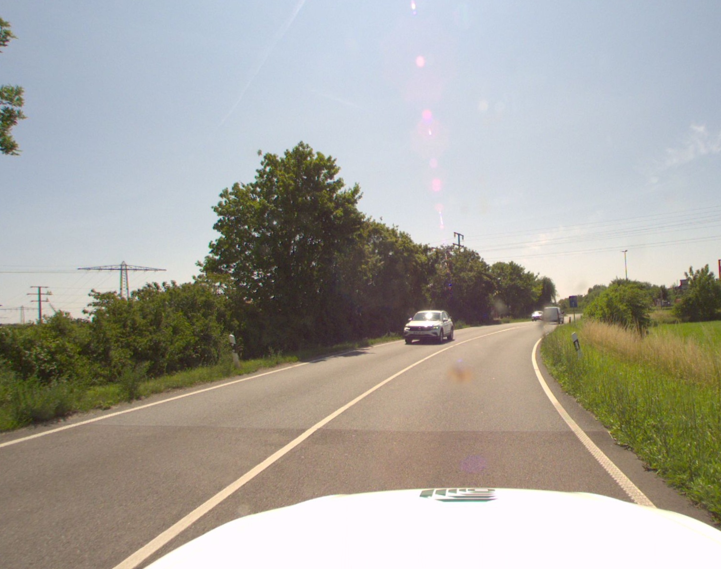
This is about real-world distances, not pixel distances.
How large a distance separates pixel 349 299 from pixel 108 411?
18.5m

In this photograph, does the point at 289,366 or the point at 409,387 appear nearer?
the point at 409,387

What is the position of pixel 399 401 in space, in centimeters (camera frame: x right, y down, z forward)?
(71, 203, 803)

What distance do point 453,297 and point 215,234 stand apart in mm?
27532

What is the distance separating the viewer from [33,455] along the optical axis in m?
5.92

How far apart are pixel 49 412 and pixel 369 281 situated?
72.1ft

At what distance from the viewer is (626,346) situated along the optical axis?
11384mm

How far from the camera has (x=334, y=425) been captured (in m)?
6.48

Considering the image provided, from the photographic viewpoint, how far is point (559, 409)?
6758mm

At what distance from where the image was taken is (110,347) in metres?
11.8

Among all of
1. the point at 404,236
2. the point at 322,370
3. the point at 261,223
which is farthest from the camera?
the point at 404,236

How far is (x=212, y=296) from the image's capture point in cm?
1613

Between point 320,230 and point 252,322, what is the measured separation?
604cm

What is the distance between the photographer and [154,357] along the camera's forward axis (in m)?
12.6

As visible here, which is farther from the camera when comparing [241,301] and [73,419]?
[241,301]

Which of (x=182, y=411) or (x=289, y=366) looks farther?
(x=289, y=366)

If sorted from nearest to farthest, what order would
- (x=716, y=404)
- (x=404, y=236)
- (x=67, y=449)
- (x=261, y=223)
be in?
1. (x=716, y=404)
2. (x=67, y=449)
3. (x=261, y=223)
4. (x=404, y=236)

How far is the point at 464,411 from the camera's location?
22.6 feet

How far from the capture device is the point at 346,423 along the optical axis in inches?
261

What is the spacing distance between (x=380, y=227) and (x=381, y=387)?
22.6m

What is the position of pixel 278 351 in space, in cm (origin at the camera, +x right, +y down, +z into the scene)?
(-285, 244, 1765)

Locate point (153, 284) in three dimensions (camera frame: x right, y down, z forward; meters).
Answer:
(-5.87, 0.03, 15.10)

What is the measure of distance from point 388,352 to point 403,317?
14741mm
